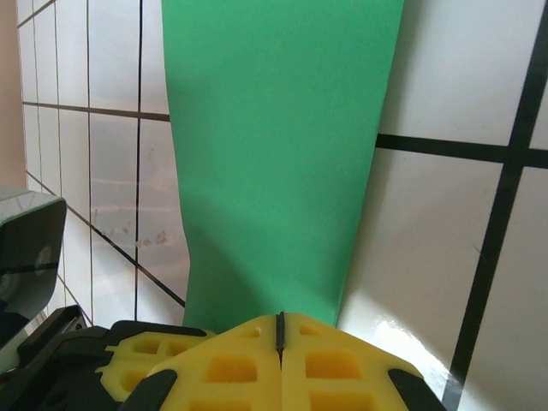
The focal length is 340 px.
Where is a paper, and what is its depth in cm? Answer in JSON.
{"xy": [274, 153], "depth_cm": 12.9}
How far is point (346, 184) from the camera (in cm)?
10.9
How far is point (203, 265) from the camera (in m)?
0.17
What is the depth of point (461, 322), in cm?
8.6
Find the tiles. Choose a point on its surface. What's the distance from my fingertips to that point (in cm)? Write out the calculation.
Where the fingertips would meet: at (281, 334), depth ≈ 9.3 cm
Tiles: at (446, 86), depth ≈ 8.4 cm
Forward = object depth - fingertip depth = 8.4 - 9.3 = -0.9 cm
Right of the fingertips ≈ 4.1 cm
Down from the fingertips ≈ -6.5 cm
Total distance = sqrt(forward^2 + right^2 + down^2) = sqrt((-0.9)^2 + 4.1^2 + (-6.5)^2) = 7.7 cm
